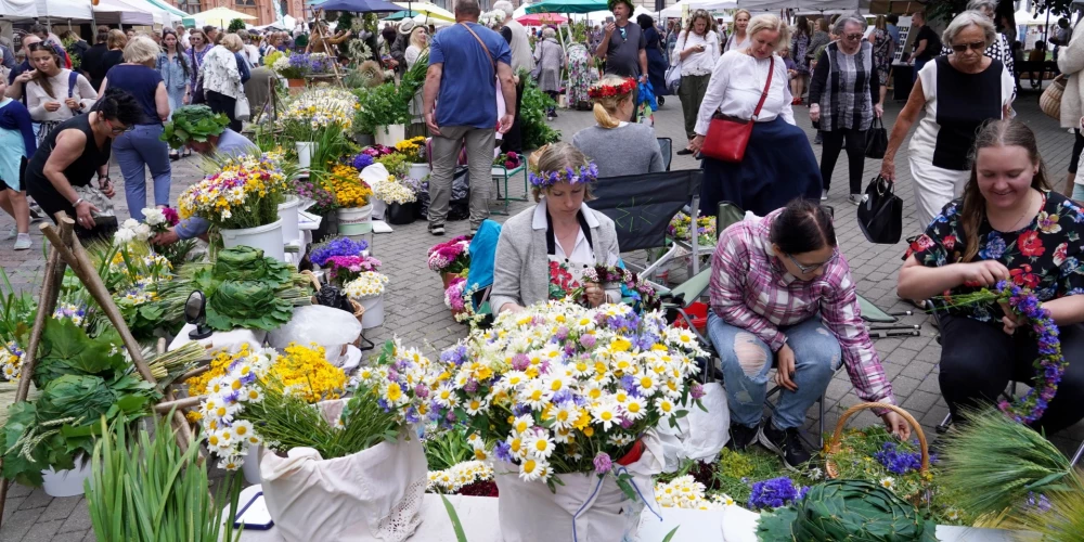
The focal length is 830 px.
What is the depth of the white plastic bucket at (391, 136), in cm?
952.3
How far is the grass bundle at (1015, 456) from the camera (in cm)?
216.6
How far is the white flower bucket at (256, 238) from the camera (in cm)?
463.3
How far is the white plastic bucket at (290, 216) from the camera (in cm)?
539.5
